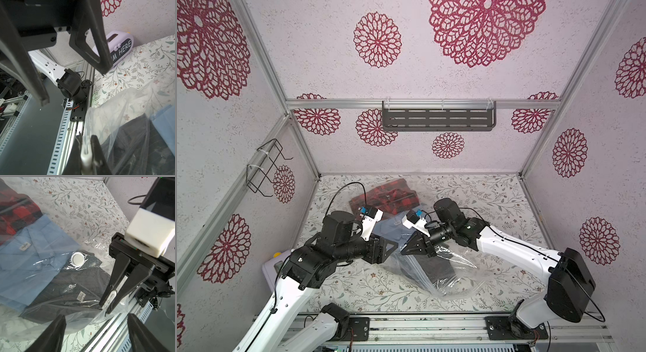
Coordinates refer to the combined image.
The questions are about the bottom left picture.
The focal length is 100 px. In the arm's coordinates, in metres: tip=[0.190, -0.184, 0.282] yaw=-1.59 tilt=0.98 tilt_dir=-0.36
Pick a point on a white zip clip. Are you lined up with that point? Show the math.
White zip clip: pixel (112, 296)
Going straight down, the gripper lands at: (61, 314)
Gap right in the image ≈ 0.034 m
Gap up in the image ≈ 0.025 m
Image right, in the arm's axes = (cos(yaw), sin(yaw)) = (cos(-1.59), sin(-1.59)) = (-0.019, -1.000)
Image up, in the arm's axes = (-sin(yaw), cos(yaw)) = (1.000, -0.019)
Move = gap right × image right + gap up × image up = 0.034 × (-0.019, -1.000) + 0.025 × (1.000, -0.019) = (0.024, -0.034) m
Goal = tip + move = (0.190, -0.184) + (0.024, -0.034) = (0.214, -0.218) m
Length of the move = √(0.024² + (-0.034)²) = 0.042 m
Lined up (within 0.02 m)? 0.042 ≥ 0.02, so no
